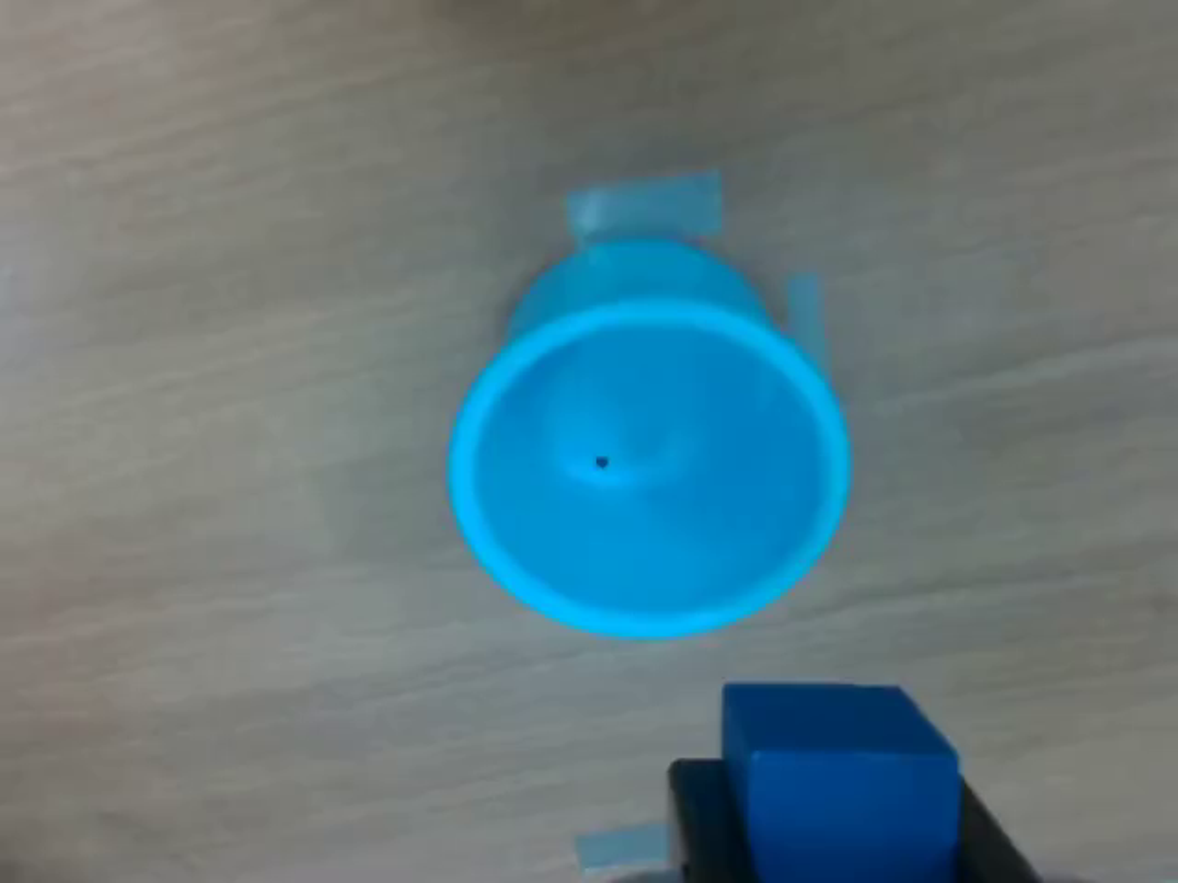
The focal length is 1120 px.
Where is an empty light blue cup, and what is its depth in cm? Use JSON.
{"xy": [648, 471], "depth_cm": 35.3}
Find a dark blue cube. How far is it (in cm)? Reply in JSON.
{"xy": [836, 771], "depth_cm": 13.3}
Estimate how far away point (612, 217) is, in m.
0.324
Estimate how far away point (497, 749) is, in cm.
42.3
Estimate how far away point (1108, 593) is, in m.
0.385
